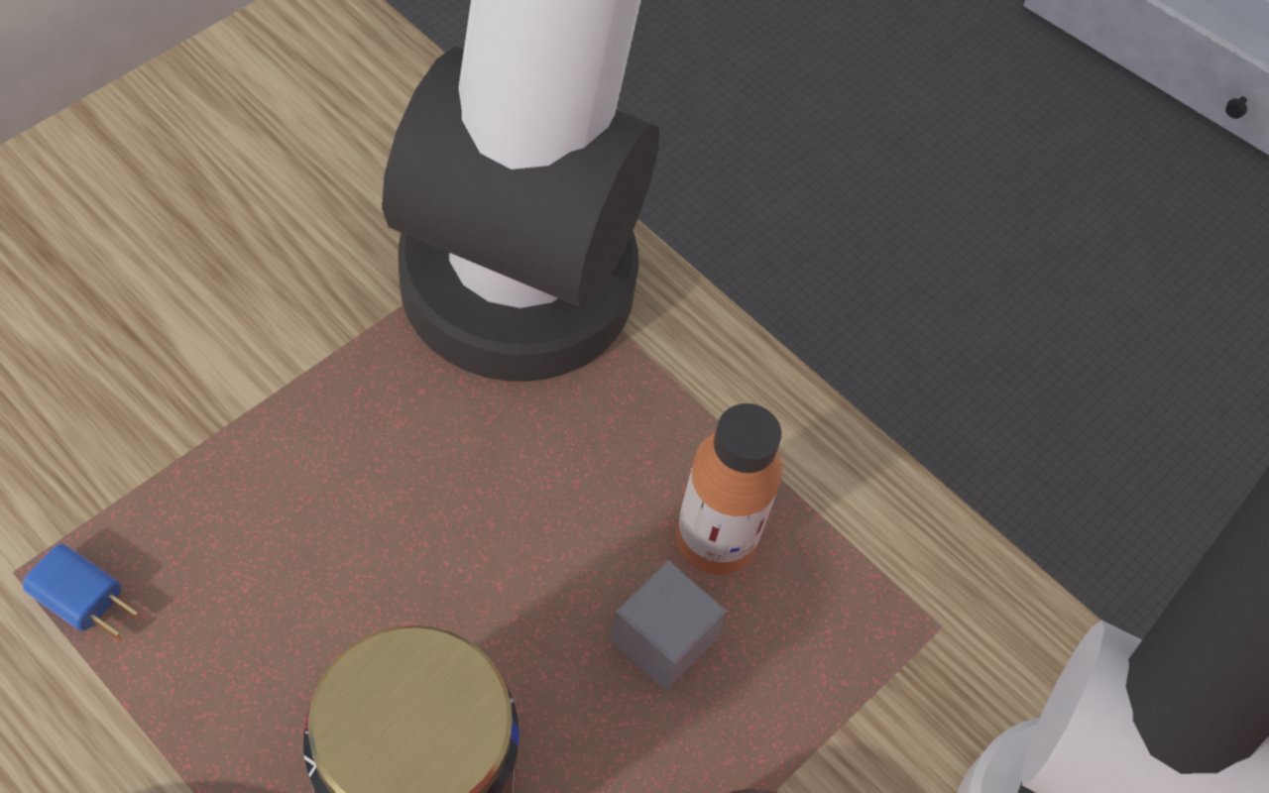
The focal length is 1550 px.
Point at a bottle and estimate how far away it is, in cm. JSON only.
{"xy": [731, 491], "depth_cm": 72.6}
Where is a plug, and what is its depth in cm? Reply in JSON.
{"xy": [74, 589], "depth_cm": 74.2}
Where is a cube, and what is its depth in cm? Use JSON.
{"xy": [667, 624], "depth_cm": 73.8}
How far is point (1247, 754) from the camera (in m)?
0.591
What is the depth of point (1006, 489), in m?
1.779
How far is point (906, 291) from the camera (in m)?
1.912
